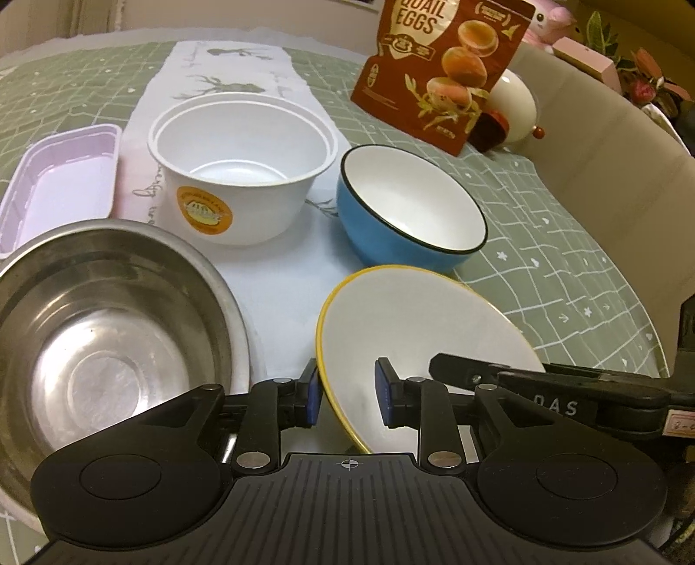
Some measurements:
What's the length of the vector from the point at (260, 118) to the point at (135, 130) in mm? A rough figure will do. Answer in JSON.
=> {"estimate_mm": 190}
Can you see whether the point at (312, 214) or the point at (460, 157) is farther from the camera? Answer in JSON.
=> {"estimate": "point at (460, 157)"}
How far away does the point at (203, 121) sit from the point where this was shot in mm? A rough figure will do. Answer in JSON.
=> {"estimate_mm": 245}
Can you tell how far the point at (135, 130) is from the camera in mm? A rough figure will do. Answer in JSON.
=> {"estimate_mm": 306}
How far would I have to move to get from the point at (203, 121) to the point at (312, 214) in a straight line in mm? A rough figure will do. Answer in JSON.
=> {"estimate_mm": 137}
